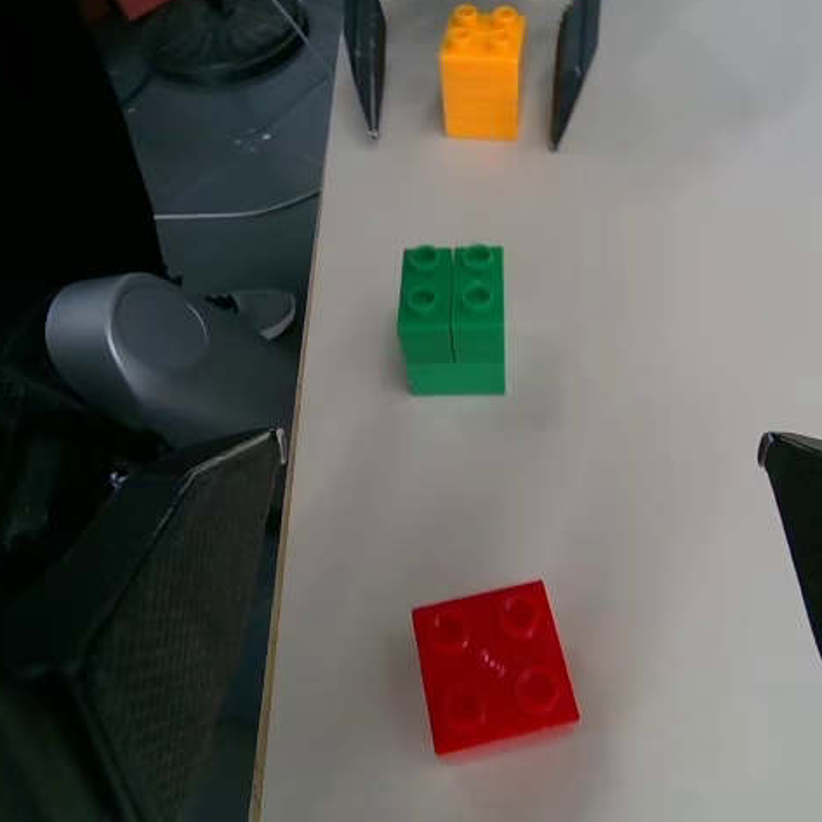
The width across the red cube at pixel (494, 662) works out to 3.0 centimetres.
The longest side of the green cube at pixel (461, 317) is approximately 4.5 centimetres.
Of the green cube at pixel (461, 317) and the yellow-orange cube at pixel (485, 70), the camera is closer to the green cube.
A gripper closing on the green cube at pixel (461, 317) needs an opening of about 3.0 centimetres.
